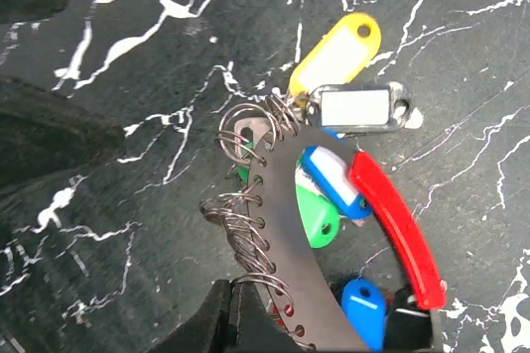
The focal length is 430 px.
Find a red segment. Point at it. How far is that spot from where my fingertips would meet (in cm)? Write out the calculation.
Where the fingertips would meet: pixel (232, 289), depth: about 14.9 cm
Red segment: pixel (367, 175), depth: about 19.1 cm
Forward = object depth - fingertip depth = 19.1 - 14.9 = 4.2 cm
Right of the fingertips: about 5.7 cm
Down from the fingertips: about -4.6 cm
Straight-line distance = sqrt(forward^2 + right^2 + down^2) = sqrt(4.2^2 + 5.7^2 + (-4.6)^2) = 8.4 cm
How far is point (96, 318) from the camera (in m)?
0.249
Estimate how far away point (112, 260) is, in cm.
23.9
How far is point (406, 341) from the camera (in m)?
0.208
